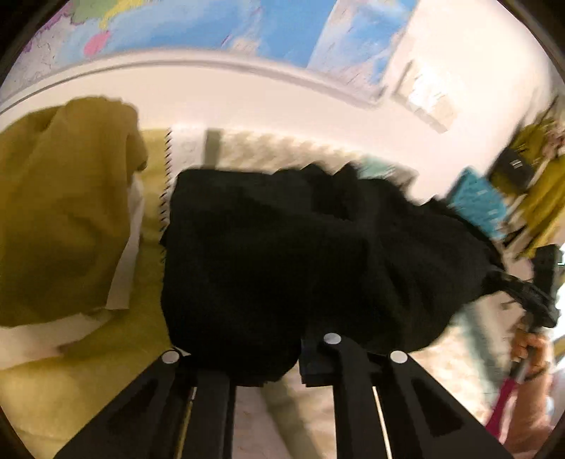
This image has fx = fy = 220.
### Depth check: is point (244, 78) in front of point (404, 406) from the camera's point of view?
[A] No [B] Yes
A

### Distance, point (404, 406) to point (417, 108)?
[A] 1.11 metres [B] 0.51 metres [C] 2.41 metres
B

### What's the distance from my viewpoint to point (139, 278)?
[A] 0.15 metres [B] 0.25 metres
A

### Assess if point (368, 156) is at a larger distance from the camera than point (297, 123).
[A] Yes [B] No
A

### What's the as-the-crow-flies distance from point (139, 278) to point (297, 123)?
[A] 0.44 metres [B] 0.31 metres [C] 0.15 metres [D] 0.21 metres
B

